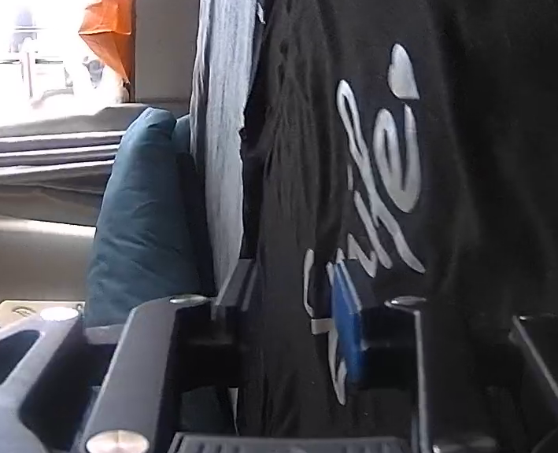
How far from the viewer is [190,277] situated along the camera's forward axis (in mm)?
811

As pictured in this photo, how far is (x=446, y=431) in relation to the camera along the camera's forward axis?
6.3cm

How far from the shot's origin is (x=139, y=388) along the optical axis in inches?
2.90

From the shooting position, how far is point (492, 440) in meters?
0.060

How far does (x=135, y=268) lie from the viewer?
0.793 metres

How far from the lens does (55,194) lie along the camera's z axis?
148.1cm

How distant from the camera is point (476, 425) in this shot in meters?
0.064
